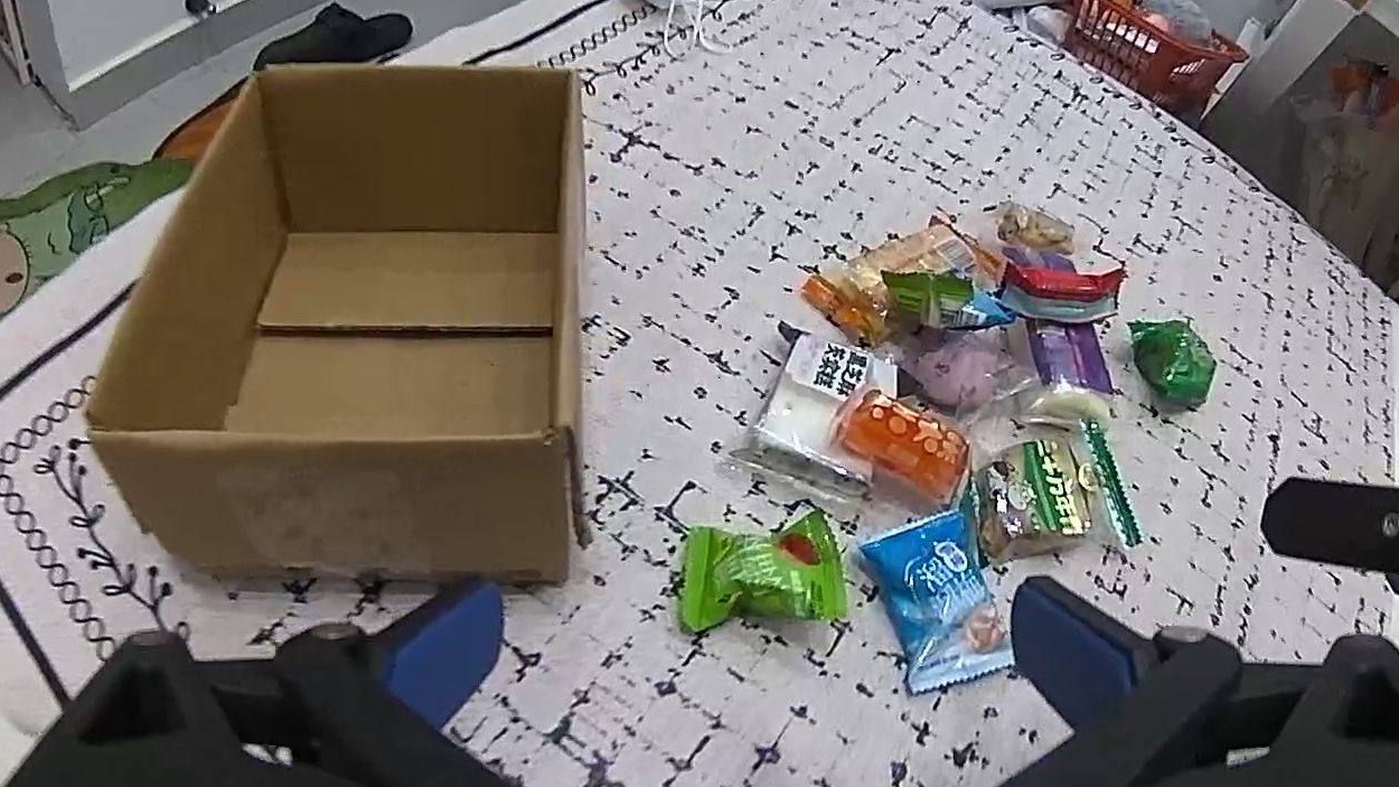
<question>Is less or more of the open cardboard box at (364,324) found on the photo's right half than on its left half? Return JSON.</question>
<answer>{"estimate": "less"}</answer>
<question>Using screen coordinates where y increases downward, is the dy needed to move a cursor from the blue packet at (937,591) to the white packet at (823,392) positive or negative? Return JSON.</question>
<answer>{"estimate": "negative"}</answer>
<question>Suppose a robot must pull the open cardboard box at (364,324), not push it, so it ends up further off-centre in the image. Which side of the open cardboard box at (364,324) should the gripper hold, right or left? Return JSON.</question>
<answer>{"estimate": "left"}</answer>
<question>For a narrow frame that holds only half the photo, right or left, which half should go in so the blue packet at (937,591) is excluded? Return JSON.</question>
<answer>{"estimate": "left"}</answer>
